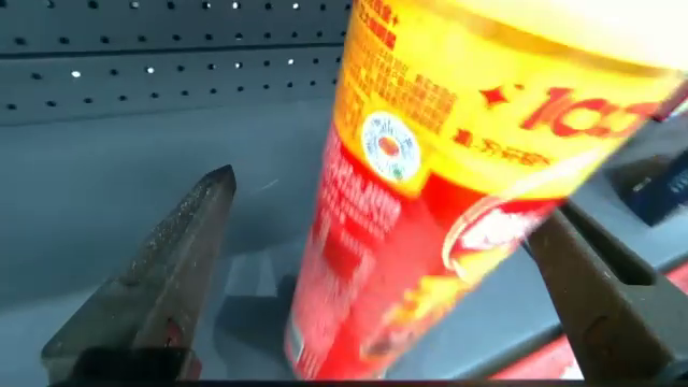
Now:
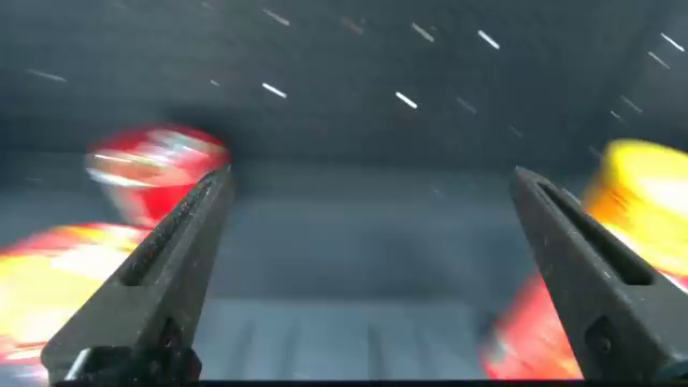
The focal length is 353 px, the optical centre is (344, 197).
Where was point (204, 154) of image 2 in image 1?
out of view
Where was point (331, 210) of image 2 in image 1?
[59, 126]
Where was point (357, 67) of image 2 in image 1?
out of view
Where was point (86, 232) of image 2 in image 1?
out of view
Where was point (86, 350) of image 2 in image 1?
on the gripper
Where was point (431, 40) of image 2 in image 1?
out of view
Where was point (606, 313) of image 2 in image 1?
on the gripper
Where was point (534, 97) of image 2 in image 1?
out of view
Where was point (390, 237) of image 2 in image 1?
[164, 156]
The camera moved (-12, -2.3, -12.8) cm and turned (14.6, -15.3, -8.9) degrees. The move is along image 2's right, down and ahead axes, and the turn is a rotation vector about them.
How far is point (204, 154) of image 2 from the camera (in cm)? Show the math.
In image 1: out of view, so can't triangulate
Estimated depth ≈ 32.3 cm
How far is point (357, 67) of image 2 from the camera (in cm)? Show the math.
In image 1: out of view, so can't triangulate
Estimated depth ≈ 37.5 cm
